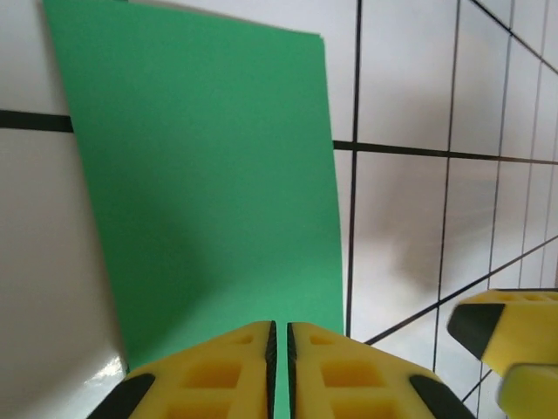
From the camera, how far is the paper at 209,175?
0.108 m.
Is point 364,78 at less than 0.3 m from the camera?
Yes.
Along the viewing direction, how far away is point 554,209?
0.447 m.
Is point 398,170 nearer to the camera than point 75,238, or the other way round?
Point 75,238.
